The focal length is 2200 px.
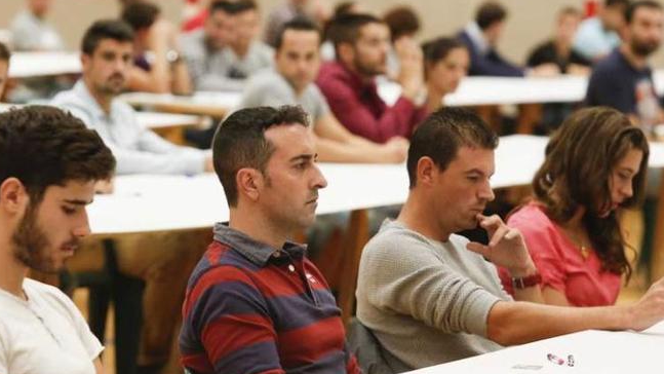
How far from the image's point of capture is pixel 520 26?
16270 millimetres

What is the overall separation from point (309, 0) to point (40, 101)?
6.86m

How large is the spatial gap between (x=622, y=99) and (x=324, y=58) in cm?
203

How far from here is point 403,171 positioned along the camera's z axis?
700 cm

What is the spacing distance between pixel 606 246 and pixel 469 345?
765 mm

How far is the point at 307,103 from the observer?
7882 mm

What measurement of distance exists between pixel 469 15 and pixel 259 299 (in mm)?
12904

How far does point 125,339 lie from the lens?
19.5ft

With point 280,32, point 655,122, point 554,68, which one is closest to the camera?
point 280,32

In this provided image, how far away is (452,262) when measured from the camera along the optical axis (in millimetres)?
4045

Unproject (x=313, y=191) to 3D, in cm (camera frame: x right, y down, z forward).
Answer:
(-3, 1, 375)

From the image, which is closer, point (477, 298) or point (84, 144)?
point (84, 144)

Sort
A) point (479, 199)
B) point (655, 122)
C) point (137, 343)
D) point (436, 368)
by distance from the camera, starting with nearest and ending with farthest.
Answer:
point (436, 368) < point (479, 199) < point (137, 343) < point (655, 122)

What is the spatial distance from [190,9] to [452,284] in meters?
10.8

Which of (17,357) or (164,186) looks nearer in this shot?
(17,357)

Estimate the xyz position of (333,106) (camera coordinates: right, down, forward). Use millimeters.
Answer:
(4, -301, 8227)

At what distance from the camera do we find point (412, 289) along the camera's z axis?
388 cm

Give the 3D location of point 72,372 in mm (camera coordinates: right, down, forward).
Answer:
(-359, 256, 3041)

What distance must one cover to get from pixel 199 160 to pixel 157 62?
14.8 ft

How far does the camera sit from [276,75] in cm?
788

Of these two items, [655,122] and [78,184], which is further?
[655,122]

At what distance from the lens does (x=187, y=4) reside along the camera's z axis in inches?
586

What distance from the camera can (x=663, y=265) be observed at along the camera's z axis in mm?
7933
